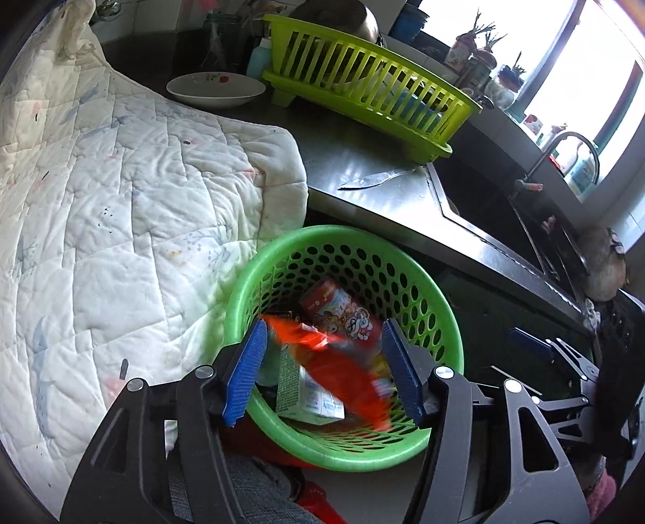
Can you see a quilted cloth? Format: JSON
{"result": true}
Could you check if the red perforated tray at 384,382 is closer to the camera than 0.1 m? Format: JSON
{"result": null}
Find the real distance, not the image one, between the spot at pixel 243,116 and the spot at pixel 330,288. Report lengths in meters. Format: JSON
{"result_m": 0.295}
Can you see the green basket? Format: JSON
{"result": true}
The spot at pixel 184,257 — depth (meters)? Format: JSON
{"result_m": 0.168}
